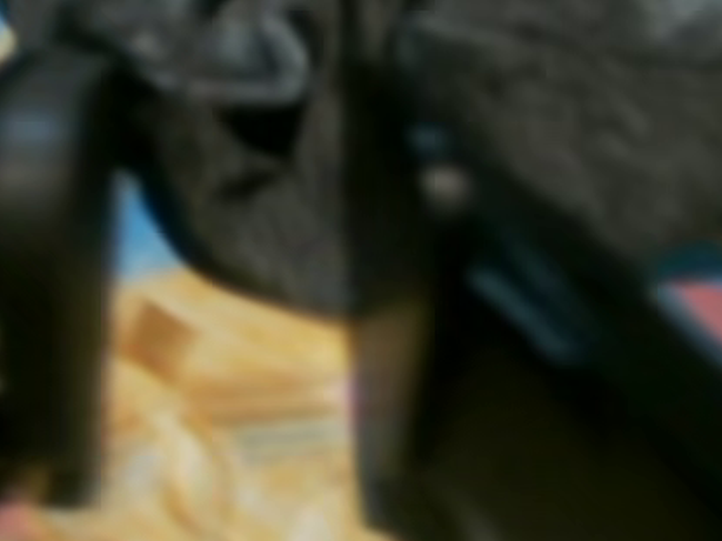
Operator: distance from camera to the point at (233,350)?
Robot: Approx. 11.6 cm.
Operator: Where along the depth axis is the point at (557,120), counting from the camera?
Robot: Approx. 11.8 cm.
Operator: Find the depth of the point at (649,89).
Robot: Approx. 12.1 cm.
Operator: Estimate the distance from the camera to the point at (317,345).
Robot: Approx. 11.6 cm.
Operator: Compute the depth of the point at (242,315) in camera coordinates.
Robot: Approx. 11.4 cm.
